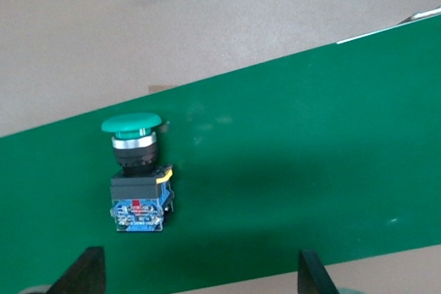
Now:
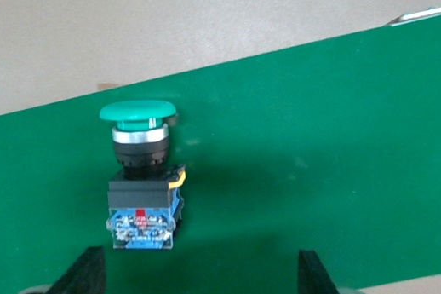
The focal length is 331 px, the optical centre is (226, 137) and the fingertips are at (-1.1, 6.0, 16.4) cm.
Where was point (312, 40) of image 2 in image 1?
[334, 40]
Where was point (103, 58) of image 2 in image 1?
[152, 64]
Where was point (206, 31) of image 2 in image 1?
[240, 36]
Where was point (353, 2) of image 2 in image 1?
[372, 2]
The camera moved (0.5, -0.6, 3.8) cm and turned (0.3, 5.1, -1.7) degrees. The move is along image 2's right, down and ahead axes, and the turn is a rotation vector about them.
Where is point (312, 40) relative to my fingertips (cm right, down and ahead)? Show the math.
In image 1: (334, 40)
Lens distortion: small
Without the rotation = (334, 40) rotated by (-0.3, -5.1, 1.7) degrees = (305, 47)
Disparity in x = 305 - 312 = -7 px, too small to triangulate
Depth by eye ≈ 25.1 cm
Right of the camera = (x - centre x) × depth / focal length = (312 - 226) × 25.1 / 331 = 6.5 cm
Down from the camera = (y - centre y) × depth / focal length = (40 - 137) × 25.1 / 331 = -7.4 cm
From the fingertips = (right, down, depth) - fingertips = (6.5, -7.4, 25.1) - (-1.1, 6.0, 16.4) = (7.6, -13.4, 8.7) cm
Between the fingers? no
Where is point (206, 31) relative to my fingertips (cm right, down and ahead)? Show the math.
In image 1: (240, 36)
Lens distortion: small
Without the rotation = (240, 36) rotated by (-0.3, -5.1, 1.7) degrees = (213, 38)
Disparity in x = 213 - 206 = 7 px, too small to triangulate
Depth by eye ≈ 25.4 cm
Right of the camera = (x - centre x) × depth / focal length = (206 - 226) × 25.4 / 331 = -1.5 cm
Down from the camera = (y - centre y) × depth / focal length = (31 - 137) × 25.4 / 331 = -8.1 cm
From the fingertips = (right, down, depth) - fingertips = (-1.5, -8.1, 25.4) - (-1.1, 6.0, 16.4) = (-0.4, -14.1, 9.0) cm
Between the fingers? no
